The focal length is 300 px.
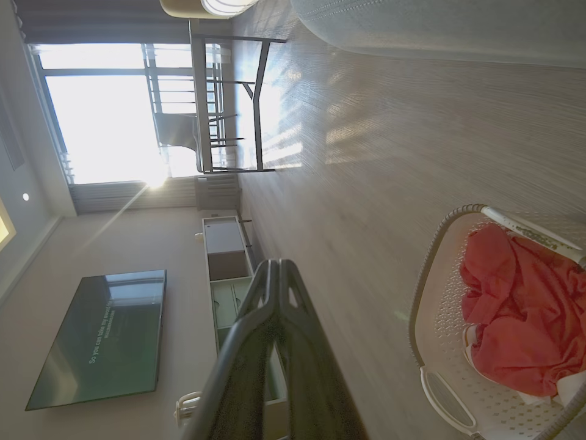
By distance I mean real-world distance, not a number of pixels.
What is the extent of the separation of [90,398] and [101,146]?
2.958 metres

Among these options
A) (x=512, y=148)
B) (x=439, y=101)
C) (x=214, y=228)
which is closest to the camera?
(x=512, y=148)

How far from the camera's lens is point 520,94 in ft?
1.475

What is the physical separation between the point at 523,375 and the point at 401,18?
0.449 meters

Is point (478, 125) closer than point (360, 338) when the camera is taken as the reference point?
Yes

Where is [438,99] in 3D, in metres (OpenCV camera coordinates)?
(0.287, -0.238, 0.607)

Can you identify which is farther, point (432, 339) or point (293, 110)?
point (293, 110)

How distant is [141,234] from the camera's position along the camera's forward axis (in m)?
3.550

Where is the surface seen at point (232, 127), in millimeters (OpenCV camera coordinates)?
(-679, -1040, 3336)

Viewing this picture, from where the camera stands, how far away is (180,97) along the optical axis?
359.3cm

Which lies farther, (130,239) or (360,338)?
(130,239)

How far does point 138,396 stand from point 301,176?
186.7cm

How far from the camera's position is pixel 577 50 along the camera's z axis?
178 mm

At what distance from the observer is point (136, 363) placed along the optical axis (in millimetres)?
2115

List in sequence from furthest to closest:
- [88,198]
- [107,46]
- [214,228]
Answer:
[88,198] → [107,46] → [214,228]

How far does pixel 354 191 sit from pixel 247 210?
2240 millimetres

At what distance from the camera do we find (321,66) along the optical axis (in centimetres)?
111.0

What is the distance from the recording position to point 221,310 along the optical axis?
6.289ft

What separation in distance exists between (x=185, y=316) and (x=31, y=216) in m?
2.386

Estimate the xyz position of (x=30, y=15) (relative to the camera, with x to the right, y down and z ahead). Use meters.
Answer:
(-2.638, -2.063, 2.757)

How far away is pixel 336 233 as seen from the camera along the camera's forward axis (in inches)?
44.88

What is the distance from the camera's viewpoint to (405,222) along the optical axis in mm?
748

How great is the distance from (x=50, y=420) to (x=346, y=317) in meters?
2.097
